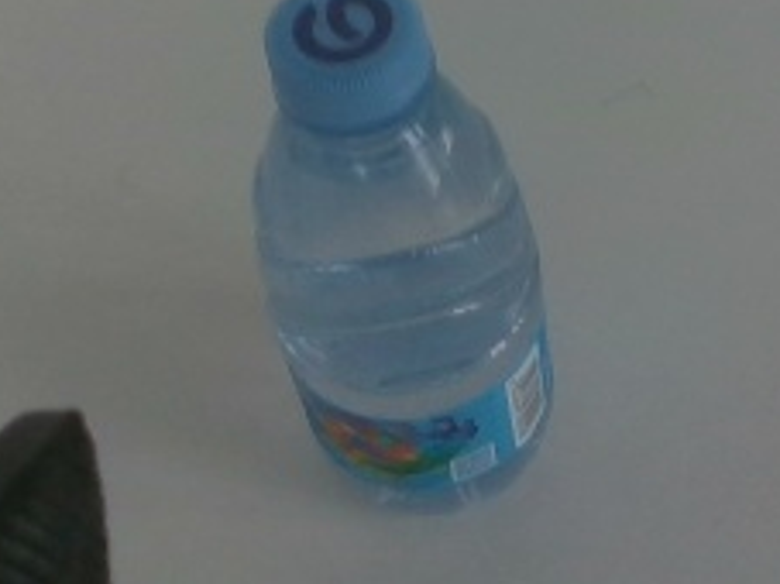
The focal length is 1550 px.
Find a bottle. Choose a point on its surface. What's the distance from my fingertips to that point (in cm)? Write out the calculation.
Where the fingertips would meet: pixel (563, 486), depth ≈ 11.9 cm
Bottle: pixel (400, 262), depth ≈ 32.6 cm
Ahead = object depth - fingertip depth = 32.6 - 11.9 = 20.7 cm
Right of the fingertips ≈ -2.8 cm
Down from the fingertips ≈ 0.3 cm
Distance = √(ahead² + right² + down²) = √(20.7² + (-2.8)² + 0.3²) = 20.9 cm
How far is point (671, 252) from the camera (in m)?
0.459
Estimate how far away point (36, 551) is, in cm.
10.1
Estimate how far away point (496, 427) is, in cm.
38.0
